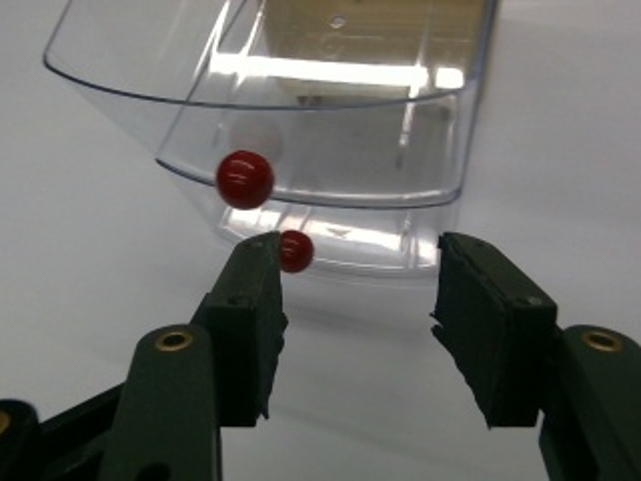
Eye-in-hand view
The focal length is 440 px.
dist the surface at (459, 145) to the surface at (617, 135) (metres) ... 0.09
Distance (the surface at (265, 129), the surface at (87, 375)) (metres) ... 0.17
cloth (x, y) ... not in this picture
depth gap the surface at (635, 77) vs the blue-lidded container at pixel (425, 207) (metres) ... no blue-lidded container in view
